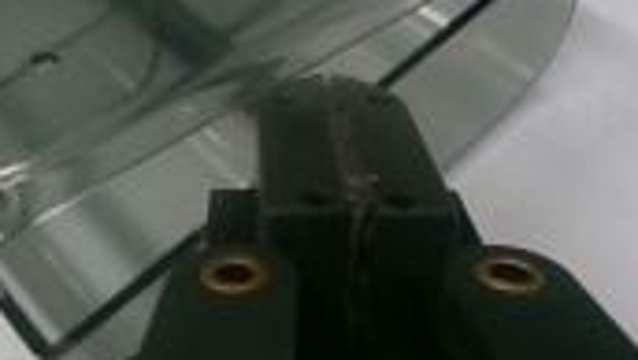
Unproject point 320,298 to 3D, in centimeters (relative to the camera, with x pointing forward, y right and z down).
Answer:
(7.9, 0.0, 1.1)

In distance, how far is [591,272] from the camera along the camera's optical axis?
156mm

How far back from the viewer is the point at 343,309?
8.0cm

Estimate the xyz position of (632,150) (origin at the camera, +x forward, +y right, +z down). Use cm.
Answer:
(17.1, 6.3, -0.6)

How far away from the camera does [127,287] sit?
0.144 meters

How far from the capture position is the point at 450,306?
7.3 cm

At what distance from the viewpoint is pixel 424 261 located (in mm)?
78

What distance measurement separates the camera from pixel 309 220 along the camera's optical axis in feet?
0.253

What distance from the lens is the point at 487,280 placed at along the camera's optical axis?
7.5 centimetres

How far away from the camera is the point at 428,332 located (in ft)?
0.257

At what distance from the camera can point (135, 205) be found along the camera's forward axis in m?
0.163

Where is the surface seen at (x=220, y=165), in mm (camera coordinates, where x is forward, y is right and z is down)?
(168, -21, -3)
